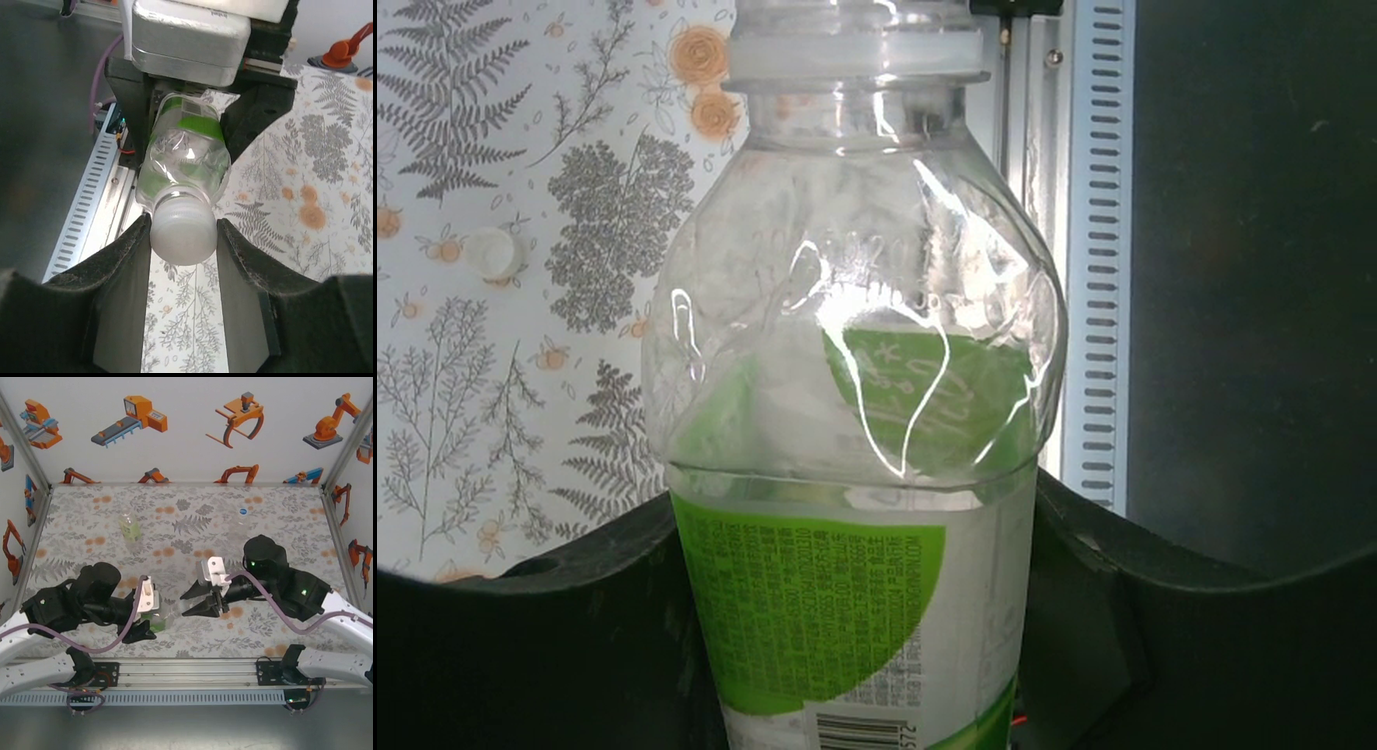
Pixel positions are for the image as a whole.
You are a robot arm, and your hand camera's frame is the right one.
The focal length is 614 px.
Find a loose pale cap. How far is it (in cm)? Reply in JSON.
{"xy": [483, 253], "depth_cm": 37.3}
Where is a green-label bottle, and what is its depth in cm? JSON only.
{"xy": [846, 468], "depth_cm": 6.8}
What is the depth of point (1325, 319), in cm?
38.4
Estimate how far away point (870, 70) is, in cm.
6.6
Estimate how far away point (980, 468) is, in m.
0.07
